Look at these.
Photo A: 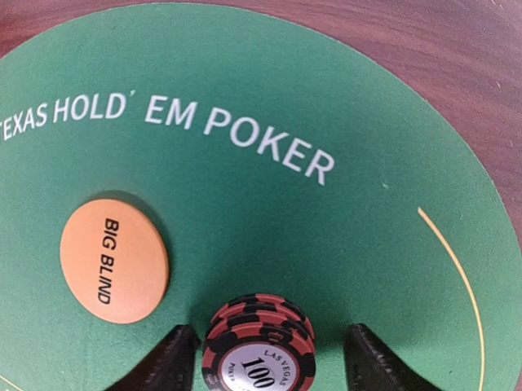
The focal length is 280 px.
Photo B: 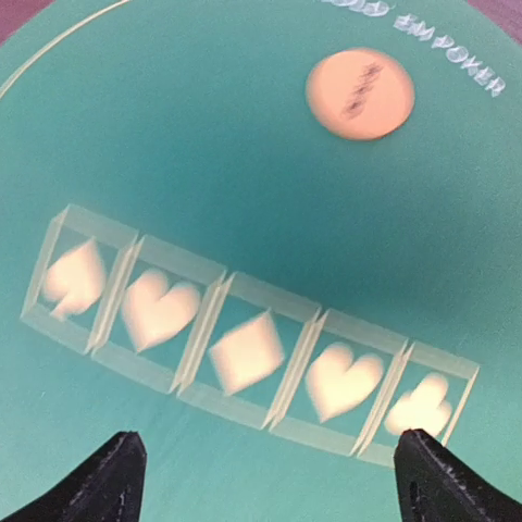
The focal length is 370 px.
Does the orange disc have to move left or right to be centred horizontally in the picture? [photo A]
right

